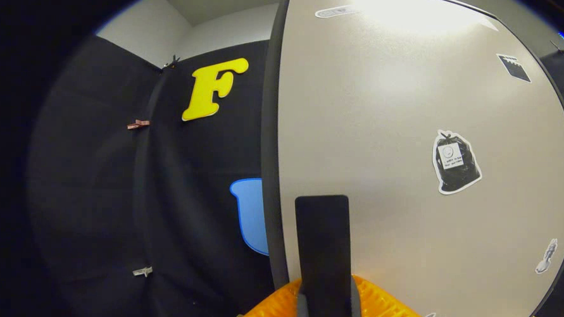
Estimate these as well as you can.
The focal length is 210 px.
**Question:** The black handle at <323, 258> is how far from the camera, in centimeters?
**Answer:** 9.7

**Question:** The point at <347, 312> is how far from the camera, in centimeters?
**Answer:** 8.3

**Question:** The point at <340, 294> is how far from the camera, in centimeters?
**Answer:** 8.9

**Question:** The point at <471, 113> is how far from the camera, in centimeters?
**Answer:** 10.3

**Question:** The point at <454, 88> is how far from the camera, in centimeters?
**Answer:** 11.0

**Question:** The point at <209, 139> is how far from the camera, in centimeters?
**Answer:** 72.2

